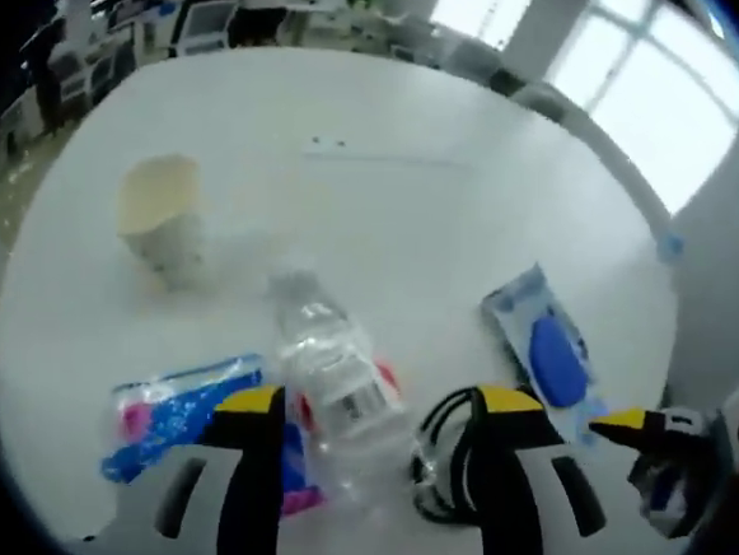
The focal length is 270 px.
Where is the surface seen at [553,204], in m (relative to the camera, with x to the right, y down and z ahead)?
(0.353, -0.140, 0.416)

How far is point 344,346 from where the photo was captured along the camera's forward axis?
13.5 centimetres

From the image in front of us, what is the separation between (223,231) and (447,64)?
2.31 metres

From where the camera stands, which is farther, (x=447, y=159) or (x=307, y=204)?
(x=447, y=159)

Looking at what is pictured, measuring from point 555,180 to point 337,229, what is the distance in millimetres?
563

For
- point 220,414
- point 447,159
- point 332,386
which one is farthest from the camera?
point 447,159

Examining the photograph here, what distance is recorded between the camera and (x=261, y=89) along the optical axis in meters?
0.36

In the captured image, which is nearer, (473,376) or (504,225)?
(473,376)

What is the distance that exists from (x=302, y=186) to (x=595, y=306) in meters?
0.44

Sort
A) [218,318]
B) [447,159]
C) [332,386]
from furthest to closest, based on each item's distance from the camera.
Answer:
[447,159] → [218,318] → [332,386]

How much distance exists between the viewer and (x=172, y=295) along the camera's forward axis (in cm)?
16.6

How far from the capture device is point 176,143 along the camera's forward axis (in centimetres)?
24.6

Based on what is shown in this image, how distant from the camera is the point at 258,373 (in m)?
0.16

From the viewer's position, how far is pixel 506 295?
0.23m

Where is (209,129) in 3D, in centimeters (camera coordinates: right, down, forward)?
(-21.4, -19.5, 27.2)

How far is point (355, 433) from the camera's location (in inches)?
4.56

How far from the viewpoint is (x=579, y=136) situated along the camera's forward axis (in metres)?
1.56

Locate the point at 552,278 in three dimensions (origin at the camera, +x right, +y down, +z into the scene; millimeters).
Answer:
(241, 1, 298)

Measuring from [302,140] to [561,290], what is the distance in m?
0.39

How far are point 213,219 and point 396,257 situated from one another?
170 mm

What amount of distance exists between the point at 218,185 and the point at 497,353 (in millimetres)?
313

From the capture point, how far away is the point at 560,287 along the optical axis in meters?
0.29

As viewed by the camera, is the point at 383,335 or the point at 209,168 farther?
the point at 209,168
